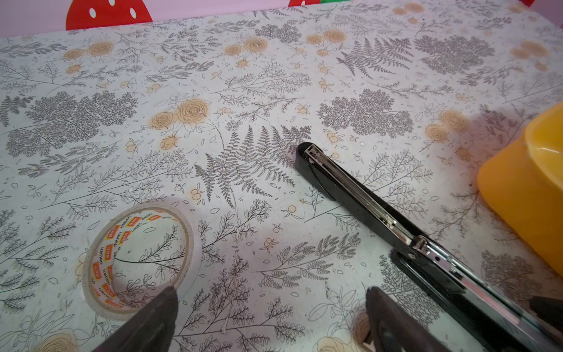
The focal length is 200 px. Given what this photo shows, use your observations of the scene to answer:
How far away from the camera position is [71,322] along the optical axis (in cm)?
16.8

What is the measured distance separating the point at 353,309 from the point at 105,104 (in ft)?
1.268

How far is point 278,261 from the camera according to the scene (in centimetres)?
19.2

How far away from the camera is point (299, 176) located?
0.768ft

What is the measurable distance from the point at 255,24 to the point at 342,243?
400mm

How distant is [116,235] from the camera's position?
0.616 feet

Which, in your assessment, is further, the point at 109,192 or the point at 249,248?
the point at 109,192

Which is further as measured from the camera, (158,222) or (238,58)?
(238,58)

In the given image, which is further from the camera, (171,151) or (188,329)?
(171,151)

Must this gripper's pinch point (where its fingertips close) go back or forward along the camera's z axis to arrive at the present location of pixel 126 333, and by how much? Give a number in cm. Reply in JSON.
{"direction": "back", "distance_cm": 2.5}

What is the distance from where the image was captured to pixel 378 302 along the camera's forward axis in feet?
0.284

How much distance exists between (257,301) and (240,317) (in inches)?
0.72

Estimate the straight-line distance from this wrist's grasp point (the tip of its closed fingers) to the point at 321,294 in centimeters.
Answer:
10.7

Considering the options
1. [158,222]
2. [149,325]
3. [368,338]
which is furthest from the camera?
[158,222]

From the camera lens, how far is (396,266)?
19.2 cm

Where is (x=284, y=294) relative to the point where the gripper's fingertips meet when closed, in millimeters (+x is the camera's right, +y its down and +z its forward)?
(11, 43, 86)

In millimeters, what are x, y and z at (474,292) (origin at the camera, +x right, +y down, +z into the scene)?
(161, 81, 157)

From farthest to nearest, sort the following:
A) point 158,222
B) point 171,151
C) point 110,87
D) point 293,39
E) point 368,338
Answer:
point 293,39, point 110,87, point 171,151, point 158,222, point 368,338

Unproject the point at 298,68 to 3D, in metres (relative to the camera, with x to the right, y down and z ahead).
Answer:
(0.040, -0.176, 0.321)

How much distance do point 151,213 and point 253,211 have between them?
0.331 ft

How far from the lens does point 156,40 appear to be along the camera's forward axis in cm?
34.9

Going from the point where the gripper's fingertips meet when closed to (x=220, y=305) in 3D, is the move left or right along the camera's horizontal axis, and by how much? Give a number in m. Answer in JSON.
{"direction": "left", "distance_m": 0.046}

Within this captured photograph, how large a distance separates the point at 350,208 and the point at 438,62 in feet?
1.072

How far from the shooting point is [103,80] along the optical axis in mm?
300

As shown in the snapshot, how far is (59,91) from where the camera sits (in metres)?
0.288

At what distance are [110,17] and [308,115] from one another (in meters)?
0.436

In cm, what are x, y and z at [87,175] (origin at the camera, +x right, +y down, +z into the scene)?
(-21.7, -1.0, 22.9)
